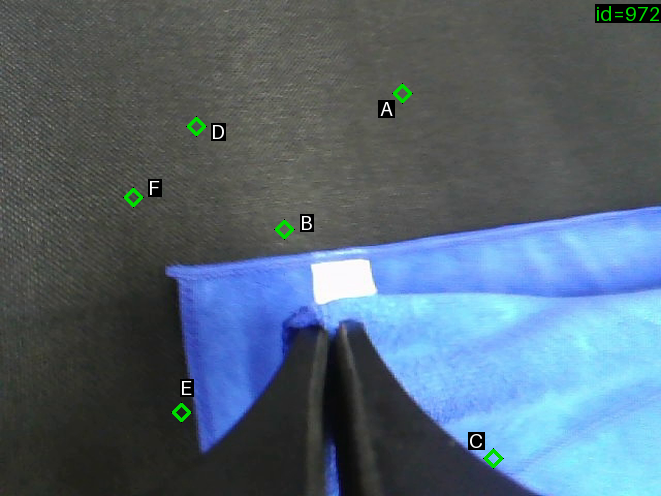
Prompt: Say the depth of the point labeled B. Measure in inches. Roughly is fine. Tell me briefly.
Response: Somewhere near 9 inches.

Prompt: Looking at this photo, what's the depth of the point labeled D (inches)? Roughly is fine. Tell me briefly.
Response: Around 9 inches.

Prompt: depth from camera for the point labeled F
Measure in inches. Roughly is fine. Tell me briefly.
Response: Close to 8 inches.

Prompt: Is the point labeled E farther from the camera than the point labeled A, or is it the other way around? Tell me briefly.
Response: The point labeled A, it's more distant.

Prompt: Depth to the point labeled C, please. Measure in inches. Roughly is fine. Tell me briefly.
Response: Roughly 8 inches.

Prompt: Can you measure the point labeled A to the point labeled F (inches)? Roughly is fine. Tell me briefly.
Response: Straight line: 6 inches.

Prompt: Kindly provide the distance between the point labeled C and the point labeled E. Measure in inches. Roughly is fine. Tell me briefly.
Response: Approximately 5 inches.

